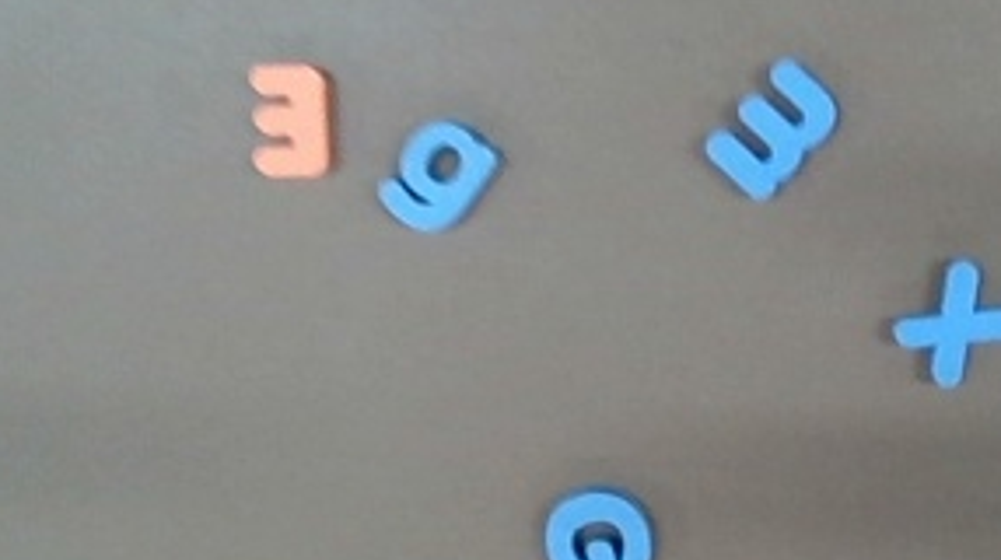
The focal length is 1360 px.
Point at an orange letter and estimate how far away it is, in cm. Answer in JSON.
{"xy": [299, 117], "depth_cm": 39.4}
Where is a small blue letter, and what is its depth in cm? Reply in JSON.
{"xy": [428, 194], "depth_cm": 39.7}
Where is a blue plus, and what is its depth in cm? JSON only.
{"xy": [957, 323], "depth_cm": 40.4}
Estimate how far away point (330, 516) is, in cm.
42.2
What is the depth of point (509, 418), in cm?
41.7
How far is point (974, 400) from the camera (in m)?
0.42
